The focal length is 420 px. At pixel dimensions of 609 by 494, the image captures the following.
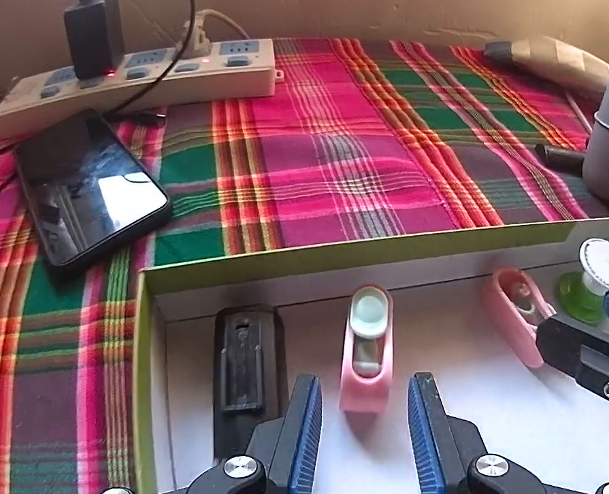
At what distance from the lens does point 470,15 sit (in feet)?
1.462

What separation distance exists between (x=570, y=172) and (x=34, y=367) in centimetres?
36.5

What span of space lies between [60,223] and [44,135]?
0.377ft

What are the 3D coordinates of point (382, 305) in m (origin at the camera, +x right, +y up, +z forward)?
(0.030, -0.022, 0.156)

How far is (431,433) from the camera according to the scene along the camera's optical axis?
0.085m

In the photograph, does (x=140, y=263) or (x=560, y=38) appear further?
(x=560, y=38)

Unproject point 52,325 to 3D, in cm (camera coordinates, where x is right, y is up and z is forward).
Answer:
(-12.3, -3.4, 17.4)

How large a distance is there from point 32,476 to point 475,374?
193 millimetres

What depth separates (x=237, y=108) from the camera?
0.303m

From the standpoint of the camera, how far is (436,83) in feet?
1.183

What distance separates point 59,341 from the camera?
16.9 cm

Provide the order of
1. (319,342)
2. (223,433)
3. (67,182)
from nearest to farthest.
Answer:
(223,433)
(319,342)
(67,182)

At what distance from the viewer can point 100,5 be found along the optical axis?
0.260 metres

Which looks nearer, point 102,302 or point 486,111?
point 102,302

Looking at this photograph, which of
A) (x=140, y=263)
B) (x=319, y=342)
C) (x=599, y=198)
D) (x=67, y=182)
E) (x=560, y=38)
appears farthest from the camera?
(x=560, y=38)

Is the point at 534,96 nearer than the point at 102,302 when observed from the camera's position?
No

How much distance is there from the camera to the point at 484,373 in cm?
16.1

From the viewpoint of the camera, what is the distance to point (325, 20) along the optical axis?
439 mm

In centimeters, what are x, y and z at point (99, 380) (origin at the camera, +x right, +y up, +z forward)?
(-8.9, -5.4, 15.7)

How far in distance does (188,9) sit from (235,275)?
1.240 feet

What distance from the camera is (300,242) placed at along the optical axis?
0.691ft

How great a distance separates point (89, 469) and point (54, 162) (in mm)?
201

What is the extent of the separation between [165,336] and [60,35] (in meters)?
0.412
